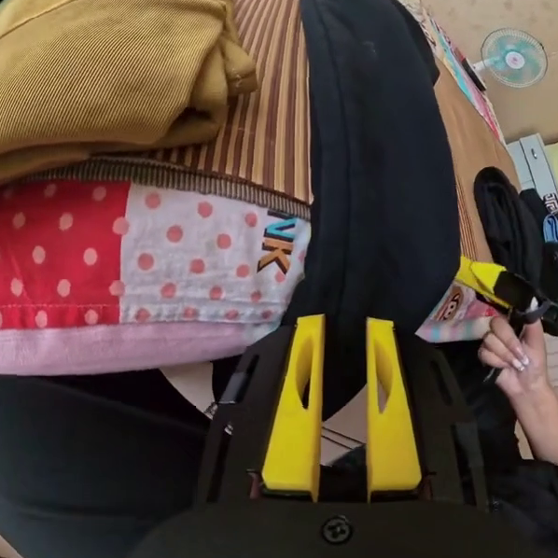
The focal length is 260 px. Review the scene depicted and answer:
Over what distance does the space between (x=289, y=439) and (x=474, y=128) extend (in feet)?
3.51

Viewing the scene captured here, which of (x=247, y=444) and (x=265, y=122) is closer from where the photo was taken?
(x=247, y=444)

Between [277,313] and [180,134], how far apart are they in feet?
0.50

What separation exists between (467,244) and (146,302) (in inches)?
18.91

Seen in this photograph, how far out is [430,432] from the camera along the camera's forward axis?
5.7 cm

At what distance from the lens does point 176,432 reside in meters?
0.18

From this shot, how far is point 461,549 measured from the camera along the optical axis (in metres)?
0.02

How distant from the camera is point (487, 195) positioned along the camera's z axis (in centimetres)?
46.0

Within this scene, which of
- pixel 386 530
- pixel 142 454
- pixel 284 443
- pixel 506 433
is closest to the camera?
pixel 386 530

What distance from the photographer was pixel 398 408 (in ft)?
0.22

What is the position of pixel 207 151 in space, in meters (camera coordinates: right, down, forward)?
(-0.054, -0.090, 0.179)

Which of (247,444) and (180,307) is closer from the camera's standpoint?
(247,444)

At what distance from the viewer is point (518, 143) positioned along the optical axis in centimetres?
163.1

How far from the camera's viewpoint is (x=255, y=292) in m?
0.21

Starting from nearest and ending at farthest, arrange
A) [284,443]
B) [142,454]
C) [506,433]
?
[284,443] < [142,454] < [506,433]

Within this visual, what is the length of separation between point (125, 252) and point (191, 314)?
6.4cm

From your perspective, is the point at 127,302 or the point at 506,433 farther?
the point at 506,433

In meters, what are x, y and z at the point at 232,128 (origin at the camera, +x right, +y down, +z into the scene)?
(-0.041, -0.116, 0.191)

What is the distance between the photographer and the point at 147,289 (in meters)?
0.17

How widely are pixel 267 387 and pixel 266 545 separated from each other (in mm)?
50

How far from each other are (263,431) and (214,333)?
0.468 feet

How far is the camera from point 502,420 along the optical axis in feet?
1.13

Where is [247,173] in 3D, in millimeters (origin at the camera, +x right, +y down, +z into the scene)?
(-25, -77, 190)
